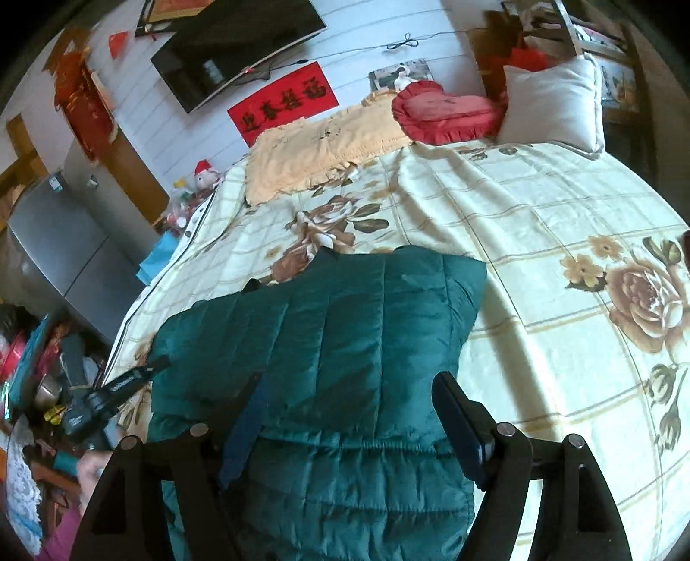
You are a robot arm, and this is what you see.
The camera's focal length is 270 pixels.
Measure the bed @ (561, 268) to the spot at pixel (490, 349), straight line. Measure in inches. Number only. 5.4
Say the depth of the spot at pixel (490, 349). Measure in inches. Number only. 8.5
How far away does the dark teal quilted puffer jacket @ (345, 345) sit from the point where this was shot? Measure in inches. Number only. 8.2
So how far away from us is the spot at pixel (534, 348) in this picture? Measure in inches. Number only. 7.4
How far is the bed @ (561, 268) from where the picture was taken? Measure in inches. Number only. 8.9
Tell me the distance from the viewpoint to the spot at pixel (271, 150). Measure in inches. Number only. 34.4
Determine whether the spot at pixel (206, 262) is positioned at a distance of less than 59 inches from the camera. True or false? True.
